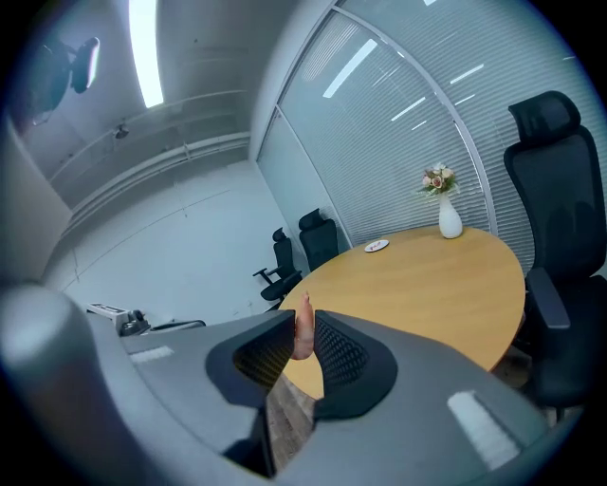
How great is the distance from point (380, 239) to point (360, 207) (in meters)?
0.327

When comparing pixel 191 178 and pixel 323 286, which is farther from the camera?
pixel 191 178

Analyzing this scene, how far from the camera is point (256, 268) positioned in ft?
6.964

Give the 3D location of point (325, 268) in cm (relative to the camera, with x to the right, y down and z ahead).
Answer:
(13.9, 19.3, 94.9)

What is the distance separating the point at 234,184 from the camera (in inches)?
84.75

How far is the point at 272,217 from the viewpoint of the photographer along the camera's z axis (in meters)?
2.319

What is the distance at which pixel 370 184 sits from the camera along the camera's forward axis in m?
0.957

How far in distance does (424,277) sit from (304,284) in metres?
0.622

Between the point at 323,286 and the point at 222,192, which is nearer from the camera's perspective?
the point at 323,286

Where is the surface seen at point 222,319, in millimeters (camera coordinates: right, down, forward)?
(-1231, 1188, 1792)

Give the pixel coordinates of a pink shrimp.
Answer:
(303, 330)

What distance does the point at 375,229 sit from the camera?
1.097m

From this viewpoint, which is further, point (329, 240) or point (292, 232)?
point (292, 232)

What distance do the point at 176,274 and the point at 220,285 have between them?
2.187 feet

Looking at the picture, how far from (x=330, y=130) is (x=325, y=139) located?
0.279 ft

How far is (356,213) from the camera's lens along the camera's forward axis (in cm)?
117.1

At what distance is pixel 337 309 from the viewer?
0.476m

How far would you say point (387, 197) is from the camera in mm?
901
